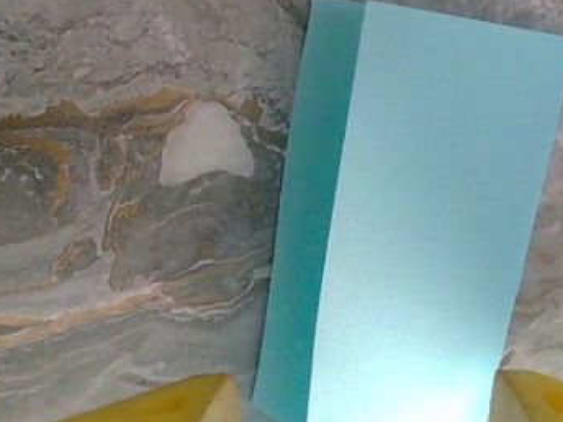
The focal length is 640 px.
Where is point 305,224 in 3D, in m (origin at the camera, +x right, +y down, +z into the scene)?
(0.006, 0.003, 0.148)

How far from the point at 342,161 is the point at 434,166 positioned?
0.090 feet

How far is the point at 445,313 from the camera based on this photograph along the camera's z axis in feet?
0.572

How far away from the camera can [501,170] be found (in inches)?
6.60

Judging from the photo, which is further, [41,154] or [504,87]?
[504,87]

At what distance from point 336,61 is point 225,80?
24mm

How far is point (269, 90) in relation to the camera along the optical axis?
0.139m

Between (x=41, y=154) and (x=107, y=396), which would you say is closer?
(x=41, y=154)

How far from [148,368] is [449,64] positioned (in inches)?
3.83

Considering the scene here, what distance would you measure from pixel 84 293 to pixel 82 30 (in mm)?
52

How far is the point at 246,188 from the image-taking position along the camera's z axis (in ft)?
0.477

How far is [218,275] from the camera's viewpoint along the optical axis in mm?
150

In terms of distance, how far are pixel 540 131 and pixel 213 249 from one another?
0.096 m

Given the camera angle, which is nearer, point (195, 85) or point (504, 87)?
point (195, 85)

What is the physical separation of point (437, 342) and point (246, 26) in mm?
101

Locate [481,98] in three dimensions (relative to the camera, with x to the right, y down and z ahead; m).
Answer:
(0.050, -0.028, 0.155)

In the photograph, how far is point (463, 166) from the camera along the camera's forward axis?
159mm

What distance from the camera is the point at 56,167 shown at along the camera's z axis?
12.2 centimetres

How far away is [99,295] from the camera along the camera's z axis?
13.7cm

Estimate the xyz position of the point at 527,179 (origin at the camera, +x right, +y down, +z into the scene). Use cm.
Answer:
(6.9, -0.9, 17.4)

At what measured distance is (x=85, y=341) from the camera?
139 millimetres
